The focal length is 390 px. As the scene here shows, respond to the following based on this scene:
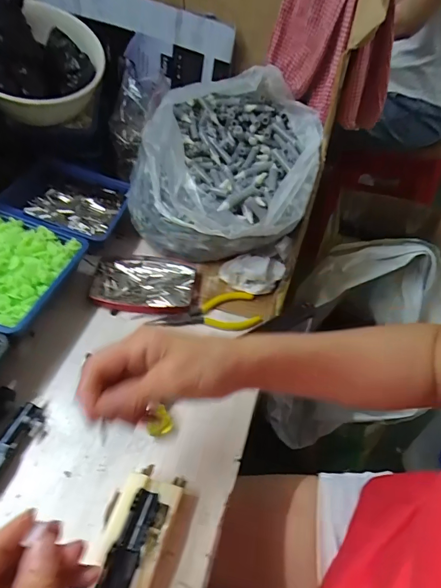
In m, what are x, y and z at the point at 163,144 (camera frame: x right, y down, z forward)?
(-0.061, -0.161, 0.423)

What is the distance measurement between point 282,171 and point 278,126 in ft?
0.285

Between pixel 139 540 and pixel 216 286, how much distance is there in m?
0.275

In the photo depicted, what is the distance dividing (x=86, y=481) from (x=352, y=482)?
295mm

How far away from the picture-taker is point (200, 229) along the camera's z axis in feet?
1.412

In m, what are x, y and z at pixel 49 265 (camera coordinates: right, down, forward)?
(-0.184, -0.030, 0.424)

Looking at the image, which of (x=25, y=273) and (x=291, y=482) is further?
(x=291, y=482)

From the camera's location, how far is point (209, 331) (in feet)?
1.469

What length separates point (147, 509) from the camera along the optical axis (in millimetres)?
308

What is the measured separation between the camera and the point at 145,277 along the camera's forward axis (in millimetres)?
491

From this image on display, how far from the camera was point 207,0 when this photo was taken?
1.809 feet

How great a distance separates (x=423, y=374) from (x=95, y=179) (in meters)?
0.465

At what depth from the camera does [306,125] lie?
18.52 inches

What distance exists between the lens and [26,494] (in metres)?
0.326

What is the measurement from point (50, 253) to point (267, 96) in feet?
1.095

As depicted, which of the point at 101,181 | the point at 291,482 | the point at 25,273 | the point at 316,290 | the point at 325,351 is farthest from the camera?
the point at 316,290

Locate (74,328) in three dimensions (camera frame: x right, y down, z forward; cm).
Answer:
(-16.2, 3.8, 43.7)

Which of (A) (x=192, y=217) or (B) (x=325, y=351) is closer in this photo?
(B) (x=325, y=351)

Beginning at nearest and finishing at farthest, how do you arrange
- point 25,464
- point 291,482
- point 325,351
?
point 325,351 → point 25,464 → point 291,482

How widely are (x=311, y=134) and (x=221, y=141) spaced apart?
0.112 m

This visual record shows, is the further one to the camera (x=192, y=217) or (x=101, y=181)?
(x=101, y=181)

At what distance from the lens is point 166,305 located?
1.518ft

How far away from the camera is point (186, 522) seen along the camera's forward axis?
319 mm
